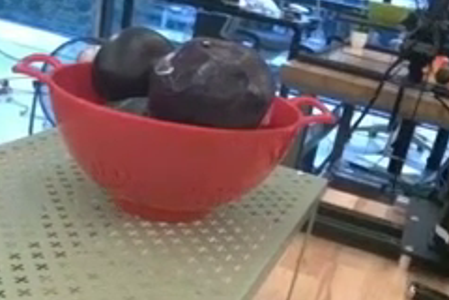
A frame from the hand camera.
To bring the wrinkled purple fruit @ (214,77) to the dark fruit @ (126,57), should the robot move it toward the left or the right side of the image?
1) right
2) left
2
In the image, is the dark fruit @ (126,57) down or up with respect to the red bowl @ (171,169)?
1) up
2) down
1
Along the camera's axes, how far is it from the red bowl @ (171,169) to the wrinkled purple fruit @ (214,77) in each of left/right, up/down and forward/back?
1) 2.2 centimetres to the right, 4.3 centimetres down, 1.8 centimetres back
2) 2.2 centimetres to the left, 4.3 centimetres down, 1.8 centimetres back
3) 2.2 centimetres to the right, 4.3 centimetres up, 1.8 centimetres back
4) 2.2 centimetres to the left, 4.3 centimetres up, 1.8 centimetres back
3
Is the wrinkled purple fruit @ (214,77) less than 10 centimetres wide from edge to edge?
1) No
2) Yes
2
